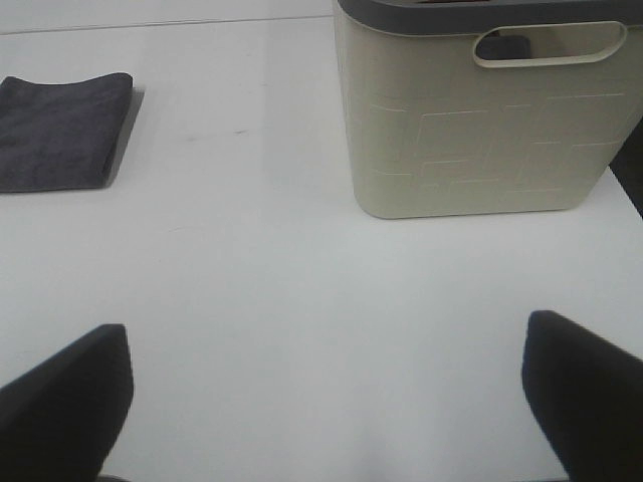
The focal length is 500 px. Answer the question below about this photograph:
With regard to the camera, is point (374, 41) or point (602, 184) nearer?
point (374, 41)

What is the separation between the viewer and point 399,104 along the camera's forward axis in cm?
33.7

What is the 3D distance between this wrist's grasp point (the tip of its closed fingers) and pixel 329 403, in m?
0.248

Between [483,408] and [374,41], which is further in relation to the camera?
[483,408]

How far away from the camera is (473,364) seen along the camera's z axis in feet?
1.199

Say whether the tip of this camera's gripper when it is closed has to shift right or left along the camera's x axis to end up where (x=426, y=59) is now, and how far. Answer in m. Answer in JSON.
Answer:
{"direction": "right", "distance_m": 0.063}

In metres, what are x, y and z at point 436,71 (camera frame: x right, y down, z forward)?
(0.071, -0.094, 0.313)

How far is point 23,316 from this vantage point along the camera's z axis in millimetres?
399

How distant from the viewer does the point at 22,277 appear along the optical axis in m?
0.423

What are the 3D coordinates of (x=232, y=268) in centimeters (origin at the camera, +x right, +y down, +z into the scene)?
(-7.5, 3.8, 42.3)

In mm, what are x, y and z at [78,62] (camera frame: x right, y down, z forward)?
(-298, -198, 623)

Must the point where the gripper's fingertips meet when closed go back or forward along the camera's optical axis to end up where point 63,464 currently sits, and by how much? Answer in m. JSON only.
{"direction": "back", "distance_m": 0.029}

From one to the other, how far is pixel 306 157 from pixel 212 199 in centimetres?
10.4

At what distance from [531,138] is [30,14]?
68.5cm

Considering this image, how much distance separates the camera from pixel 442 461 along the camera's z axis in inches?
12.80

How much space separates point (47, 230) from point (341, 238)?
0.263 m

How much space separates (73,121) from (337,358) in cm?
37.0

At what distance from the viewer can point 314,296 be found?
40.4 cm

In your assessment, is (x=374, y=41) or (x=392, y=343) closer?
(x=374, y=41)

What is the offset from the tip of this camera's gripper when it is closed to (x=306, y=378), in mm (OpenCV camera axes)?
(-11, 80, 241)

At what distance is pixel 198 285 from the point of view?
1.356ft

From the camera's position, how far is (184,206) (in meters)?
0.469

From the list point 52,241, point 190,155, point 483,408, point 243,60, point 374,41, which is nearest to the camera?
point 374,41

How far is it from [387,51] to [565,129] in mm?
151

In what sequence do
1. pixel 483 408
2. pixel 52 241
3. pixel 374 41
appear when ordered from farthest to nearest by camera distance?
pixel 52 241
pixel 483 408
pixel 374 41

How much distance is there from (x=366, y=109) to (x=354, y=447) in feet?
0.749

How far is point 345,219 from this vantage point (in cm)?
45.4
